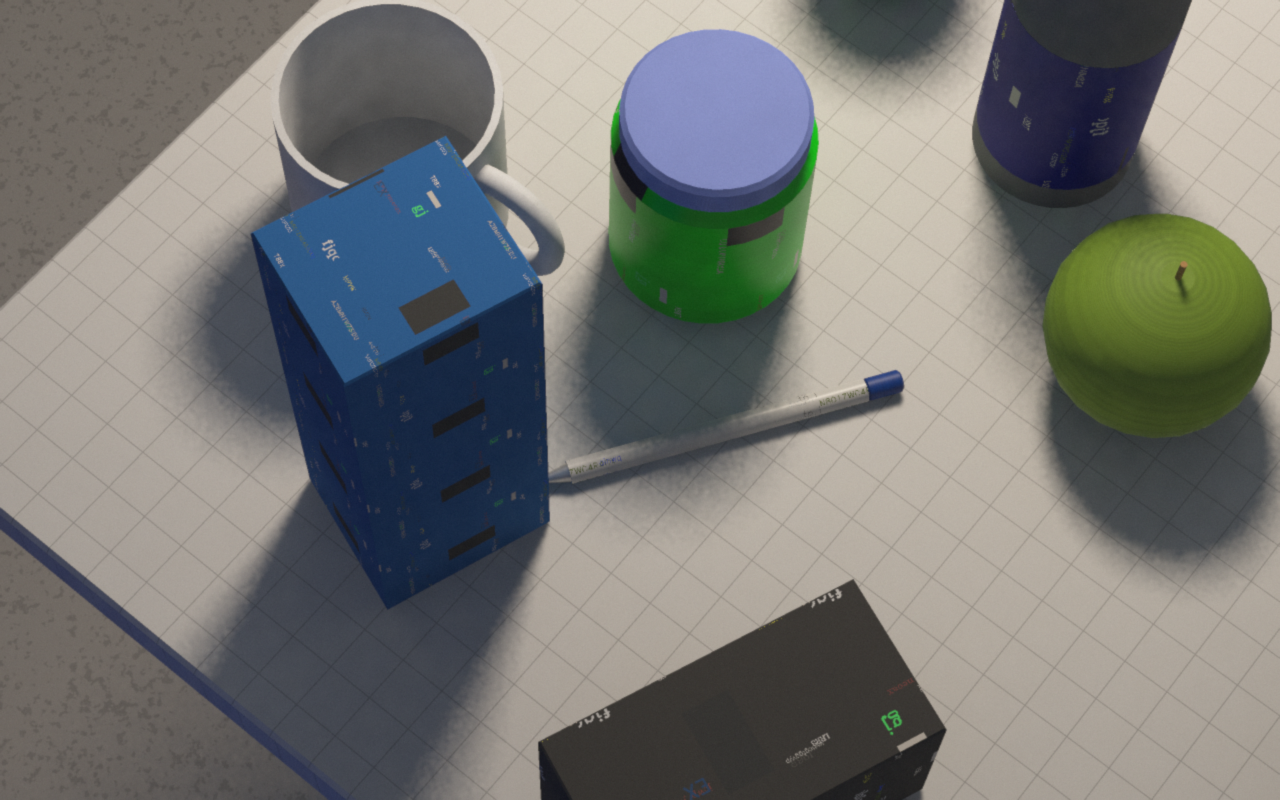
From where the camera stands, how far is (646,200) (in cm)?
94.5

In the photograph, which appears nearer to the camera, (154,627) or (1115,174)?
(154,627)

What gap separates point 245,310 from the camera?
1017mm

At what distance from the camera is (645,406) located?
1.00m

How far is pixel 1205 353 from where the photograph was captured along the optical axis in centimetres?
94.0

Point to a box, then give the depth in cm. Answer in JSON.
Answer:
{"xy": [413, 367], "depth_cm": 80.4}

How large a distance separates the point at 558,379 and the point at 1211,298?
24.8 centimetres

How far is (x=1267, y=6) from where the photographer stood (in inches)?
42.74

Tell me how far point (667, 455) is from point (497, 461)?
10.4 cm

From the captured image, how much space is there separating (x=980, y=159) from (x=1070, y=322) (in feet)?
0.38

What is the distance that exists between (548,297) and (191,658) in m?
0.20

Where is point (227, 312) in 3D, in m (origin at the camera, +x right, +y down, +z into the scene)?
(-0.161, -0.034, 1.016)

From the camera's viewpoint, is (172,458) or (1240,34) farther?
(1240,34)

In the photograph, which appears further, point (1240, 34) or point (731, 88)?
point (1240, 34)

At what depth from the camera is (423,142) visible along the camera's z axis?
104.5cm

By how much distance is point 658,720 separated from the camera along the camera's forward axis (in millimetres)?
876

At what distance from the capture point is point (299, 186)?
3.170 ft

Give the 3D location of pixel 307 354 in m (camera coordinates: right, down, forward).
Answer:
(-0.105, -0.014, 0.826)
